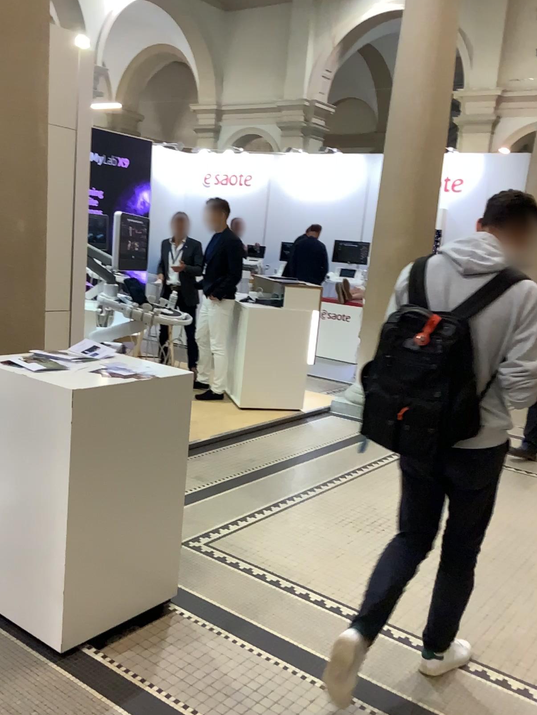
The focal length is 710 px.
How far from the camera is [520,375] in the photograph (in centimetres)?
221

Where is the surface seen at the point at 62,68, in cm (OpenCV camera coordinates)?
(-96, -135, 335)

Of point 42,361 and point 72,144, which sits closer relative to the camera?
point 42,361

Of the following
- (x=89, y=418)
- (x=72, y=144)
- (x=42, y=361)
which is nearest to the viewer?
(x=89, y=418)

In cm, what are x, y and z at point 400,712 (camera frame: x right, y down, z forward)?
(45, 120, 238)

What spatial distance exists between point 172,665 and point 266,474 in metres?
2.16

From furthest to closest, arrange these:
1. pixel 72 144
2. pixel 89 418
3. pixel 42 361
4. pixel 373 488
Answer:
pixel 373 488 > pixel 72 144 > pixel 42 361 > pixel 89 418

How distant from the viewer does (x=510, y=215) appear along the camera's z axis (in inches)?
93.4

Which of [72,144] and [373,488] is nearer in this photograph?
[72,144]

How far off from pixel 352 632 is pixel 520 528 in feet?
6.88

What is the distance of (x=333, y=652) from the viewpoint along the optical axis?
7.48 ft

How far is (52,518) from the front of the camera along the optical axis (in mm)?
2437

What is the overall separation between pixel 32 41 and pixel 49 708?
8.25 ft

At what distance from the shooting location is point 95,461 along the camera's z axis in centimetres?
248

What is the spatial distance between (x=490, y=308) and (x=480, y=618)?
161cm

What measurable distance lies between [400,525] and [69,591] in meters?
1.19

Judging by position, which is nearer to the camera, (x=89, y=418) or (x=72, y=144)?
(x=89, y=418)

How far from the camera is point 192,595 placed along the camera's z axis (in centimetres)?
302

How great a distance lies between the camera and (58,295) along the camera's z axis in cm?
398

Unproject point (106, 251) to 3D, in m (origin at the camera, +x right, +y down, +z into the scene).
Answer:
(-1.05, -0.69, 4.61)

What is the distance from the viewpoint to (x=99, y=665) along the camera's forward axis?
2469 millimetres

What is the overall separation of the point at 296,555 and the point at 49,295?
6.39ft

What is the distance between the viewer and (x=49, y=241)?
3872mm
